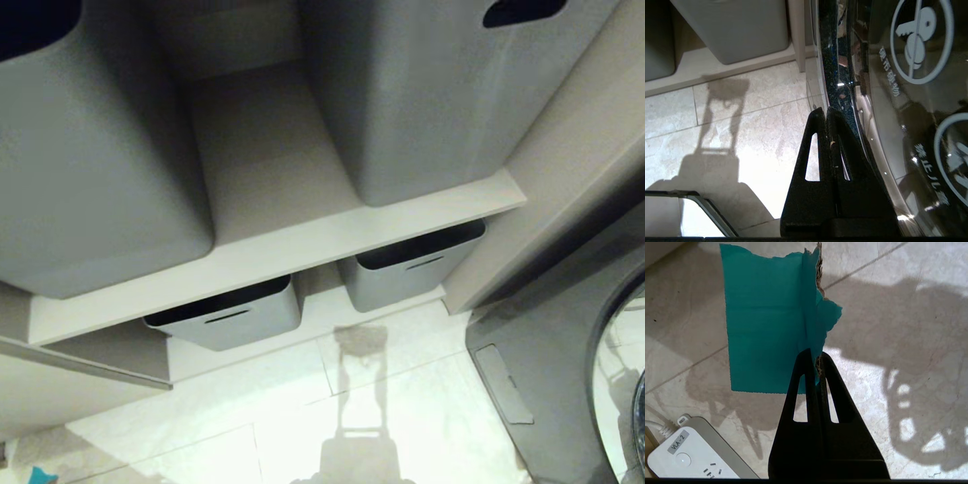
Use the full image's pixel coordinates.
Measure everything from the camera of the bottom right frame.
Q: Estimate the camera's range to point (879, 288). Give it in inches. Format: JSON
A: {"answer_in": 11.3}
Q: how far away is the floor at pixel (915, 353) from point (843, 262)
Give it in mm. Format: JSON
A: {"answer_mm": 151}
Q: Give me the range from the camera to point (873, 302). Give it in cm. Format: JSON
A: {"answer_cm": 28.9}
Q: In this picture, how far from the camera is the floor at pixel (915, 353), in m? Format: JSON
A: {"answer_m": 0.297}
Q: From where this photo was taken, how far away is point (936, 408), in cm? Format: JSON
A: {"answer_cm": 30.7}
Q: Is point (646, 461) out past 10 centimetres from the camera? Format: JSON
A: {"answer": true}
